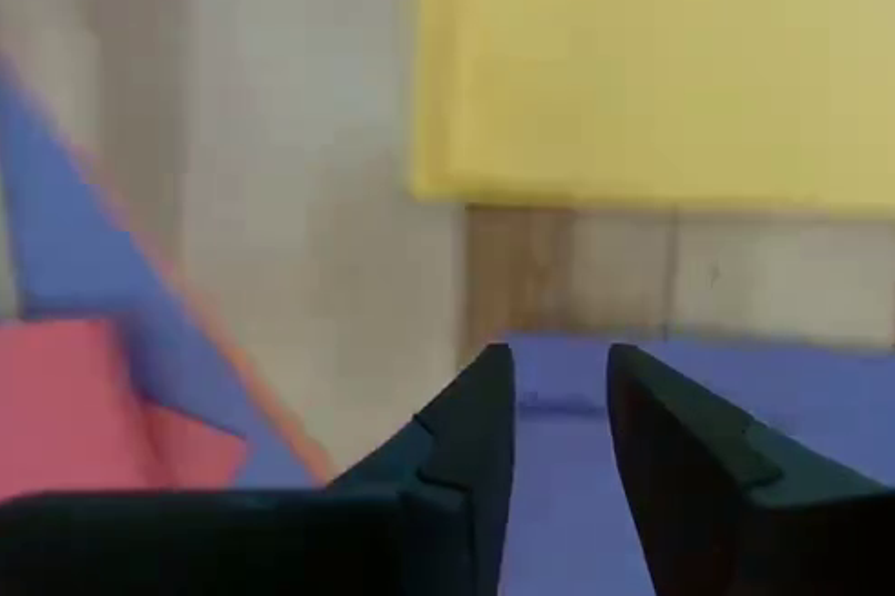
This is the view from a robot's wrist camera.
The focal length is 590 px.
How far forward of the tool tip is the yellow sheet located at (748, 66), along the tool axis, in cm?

6.6

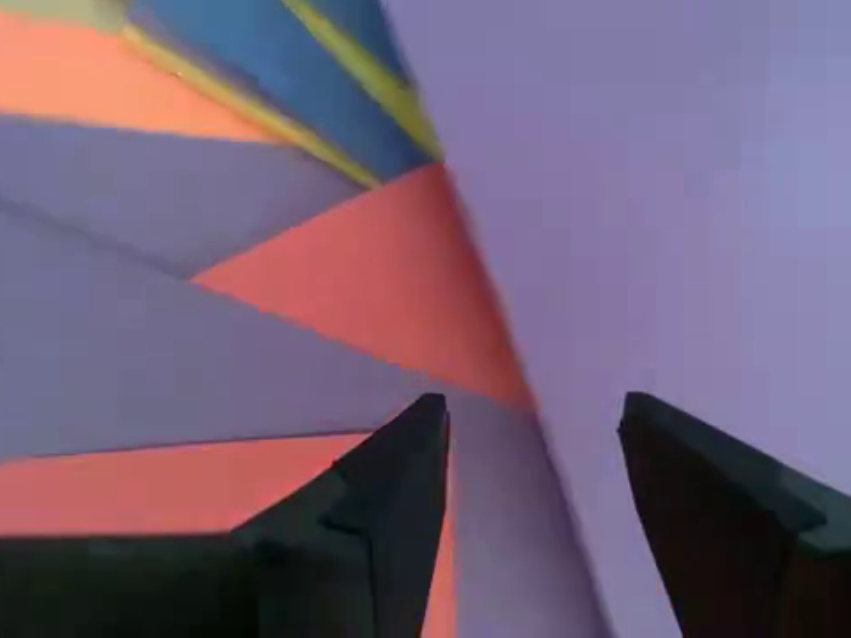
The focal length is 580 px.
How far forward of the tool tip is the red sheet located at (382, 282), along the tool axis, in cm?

5.1

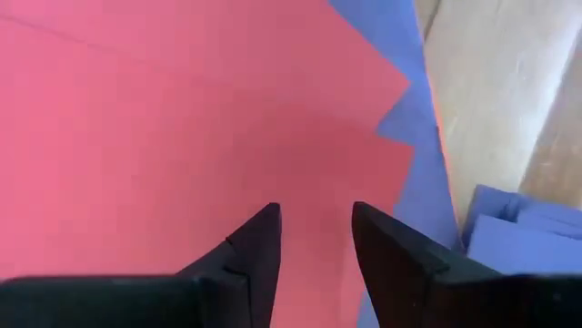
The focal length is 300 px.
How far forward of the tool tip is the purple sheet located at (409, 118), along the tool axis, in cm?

3.6

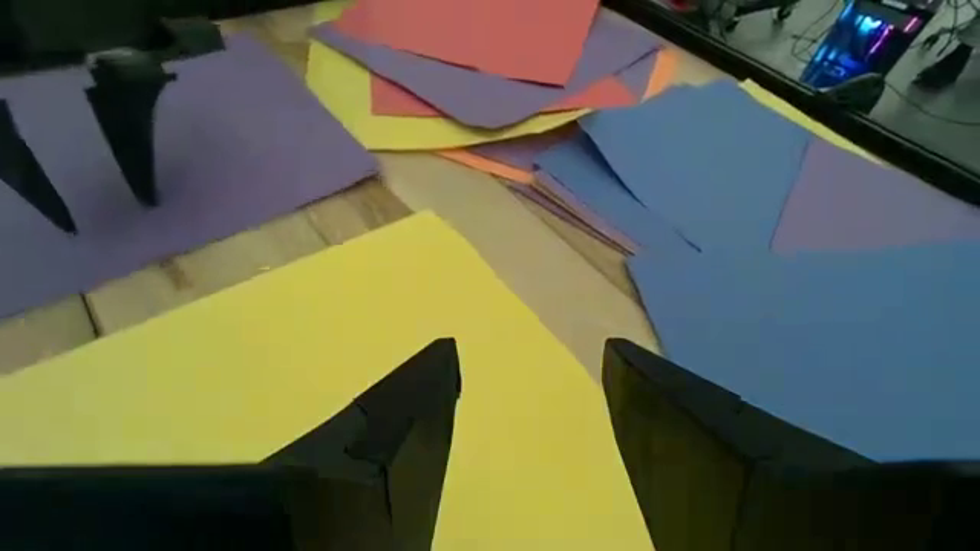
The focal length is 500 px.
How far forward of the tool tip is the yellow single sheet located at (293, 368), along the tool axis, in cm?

11.8

